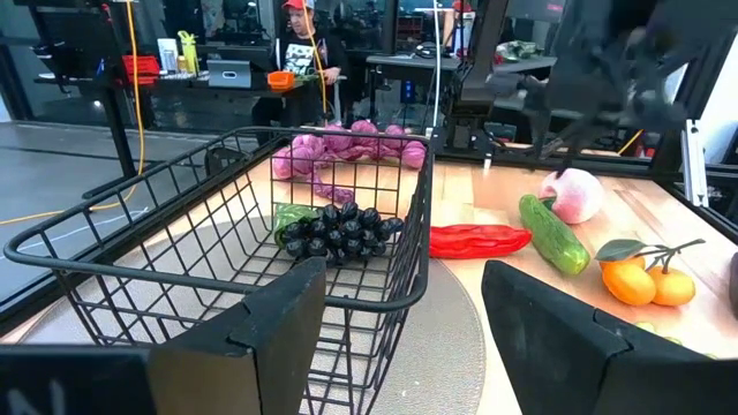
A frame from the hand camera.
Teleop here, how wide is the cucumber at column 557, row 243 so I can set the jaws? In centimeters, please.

4.2

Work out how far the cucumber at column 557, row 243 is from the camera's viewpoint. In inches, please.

16.7

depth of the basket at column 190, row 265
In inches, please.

15.5

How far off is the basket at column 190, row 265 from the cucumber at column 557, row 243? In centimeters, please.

40.6

